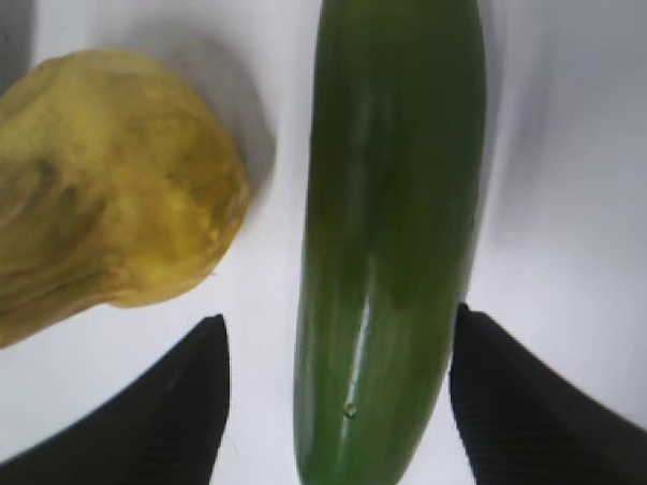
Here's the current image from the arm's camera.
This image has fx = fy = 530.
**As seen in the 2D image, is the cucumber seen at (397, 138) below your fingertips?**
No.

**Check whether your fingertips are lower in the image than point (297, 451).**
No.

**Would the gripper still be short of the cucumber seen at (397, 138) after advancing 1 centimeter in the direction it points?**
yes

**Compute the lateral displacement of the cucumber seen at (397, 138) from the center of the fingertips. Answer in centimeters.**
My estimate is 1.4 centimeters right.

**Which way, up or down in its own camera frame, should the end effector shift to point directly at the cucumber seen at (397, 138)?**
Up, in its own frame.

